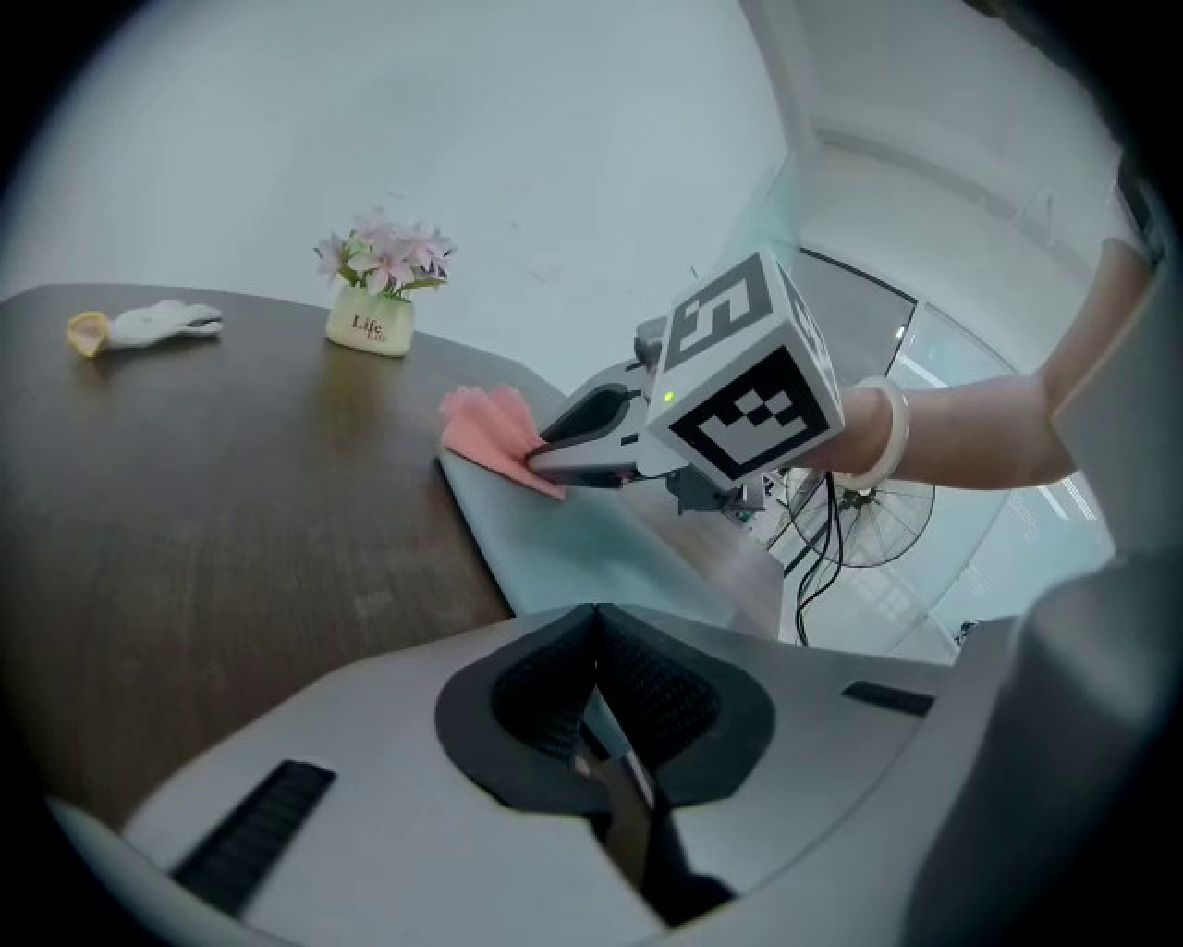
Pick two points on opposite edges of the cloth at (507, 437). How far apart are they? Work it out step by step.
Physical size ≈ 5.9 cm
Edges: (491, 471), (526, 401)
Size in the image = √((526 − 491)² + (471 − 401)²) = 78 px
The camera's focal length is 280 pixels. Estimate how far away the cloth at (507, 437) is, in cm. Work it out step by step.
Distance = focal length × physical size / size in the image = 280 × 5.9 / 78 = 21.2 cm
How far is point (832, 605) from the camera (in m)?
1.596
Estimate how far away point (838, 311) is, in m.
1.764
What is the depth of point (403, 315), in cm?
31.9
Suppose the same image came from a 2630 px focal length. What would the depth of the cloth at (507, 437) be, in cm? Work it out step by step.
Distance = focal length × physical size / size in the image = 2630 × 5.9 / 78 = 198.9 cm
